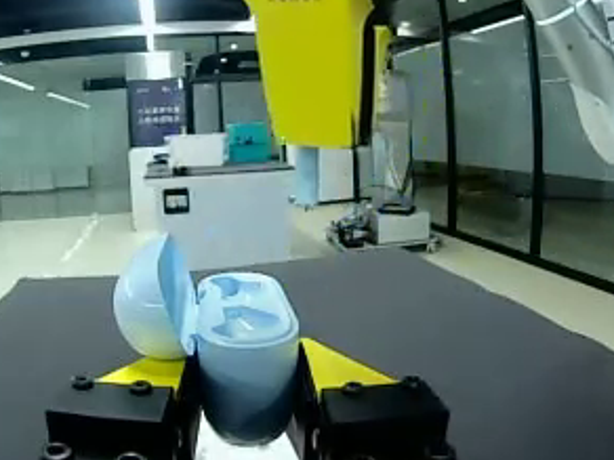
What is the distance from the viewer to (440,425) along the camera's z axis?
79 mm

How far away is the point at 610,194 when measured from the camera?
228.4 cm

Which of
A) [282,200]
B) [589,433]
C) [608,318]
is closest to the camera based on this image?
[589,433]

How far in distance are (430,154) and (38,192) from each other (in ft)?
13.726

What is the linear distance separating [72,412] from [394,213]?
326.9 cm

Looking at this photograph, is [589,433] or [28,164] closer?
[589,433]

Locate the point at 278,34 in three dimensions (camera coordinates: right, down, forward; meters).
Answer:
(-0.006, -0.042, 0.088)

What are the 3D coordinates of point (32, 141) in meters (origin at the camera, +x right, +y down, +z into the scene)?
(-3.097, -0.940, 4.257)

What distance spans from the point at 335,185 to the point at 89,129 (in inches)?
110.72

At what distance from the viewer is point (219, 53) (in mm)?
4608

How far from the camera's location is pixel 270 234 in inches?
110.58

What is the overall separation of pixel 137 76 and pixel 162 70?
28.9 cm

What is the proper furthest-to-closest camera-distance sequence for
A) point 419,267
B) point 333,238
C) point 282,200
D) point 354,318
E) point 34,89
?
1. point 34,89
2. point 333,238
3. point 282,200
4. point 419,267
5. point 354,318

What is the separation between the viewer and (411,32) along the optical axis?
3898mm

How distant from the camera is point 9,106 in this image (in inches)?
162.24

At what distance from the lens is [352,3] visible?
0.080 meters

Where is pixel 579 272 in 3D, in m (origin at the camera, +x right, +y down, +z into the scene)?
(1.750, 0.316, 2.455)

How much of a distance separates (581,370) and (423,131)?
12.825 ft

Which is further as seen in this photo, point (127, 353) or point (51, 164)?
point (51, 164)

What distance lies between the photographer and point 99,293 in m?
0.623

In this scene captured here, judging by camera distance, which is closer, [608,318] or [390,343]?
[390,343]

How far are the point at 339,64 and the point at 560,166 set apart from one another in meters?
3.073

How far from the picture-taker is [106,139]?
14.827 ft
